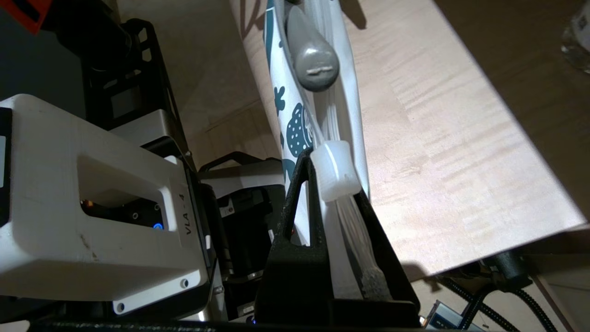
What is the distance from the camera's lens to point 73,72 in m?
0.57

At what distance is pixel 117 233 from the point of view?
0.28 meters

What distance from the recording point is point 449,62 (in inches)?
11.31

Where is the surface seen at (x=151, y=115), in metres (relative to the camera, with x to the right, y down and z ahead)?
(-0.239, -0.080, 0.487)

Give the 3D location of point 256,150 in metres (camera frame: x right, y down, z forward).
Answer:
(-0.164, -0.056, 1.209)

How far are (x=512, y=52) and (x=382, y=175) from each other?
0.16 meters

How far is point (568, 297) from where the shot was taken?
2.300ft

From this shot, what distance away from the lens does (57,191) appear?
23.3 centimetres

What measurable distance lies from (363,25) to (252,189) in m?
0.64

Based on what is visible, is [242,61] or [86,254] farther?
[242,61]

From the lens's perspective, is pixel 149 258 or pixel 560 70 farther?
pixel 149 258

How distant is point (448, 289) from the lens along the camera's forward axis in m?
0.88

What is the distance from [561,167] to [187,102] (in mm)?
1403

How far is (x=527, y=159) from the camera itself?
0.797ft

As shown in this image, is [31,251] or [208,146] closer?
[31,251]

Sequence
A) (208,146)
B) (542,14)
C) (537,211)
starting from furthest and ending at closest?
(208,146) > (542,14) > (537,211)

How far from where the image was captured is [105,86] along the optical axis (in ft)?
1.80

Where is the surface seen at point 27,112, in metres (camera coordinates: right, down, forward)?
(-0.215, -0.041, 0.235)

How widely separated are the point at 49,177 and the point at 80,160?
1.91 inches

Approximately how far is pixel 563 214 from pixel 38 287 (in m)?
0.42

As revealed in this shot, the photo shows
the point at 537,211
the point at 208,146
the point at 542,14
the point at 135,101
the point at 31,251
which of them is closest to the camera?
the point at 31,251

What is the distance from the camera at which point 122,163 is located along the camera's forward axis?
1.083ft

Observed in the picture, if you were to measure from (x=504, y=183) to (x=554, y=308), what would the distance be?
831 millimetres
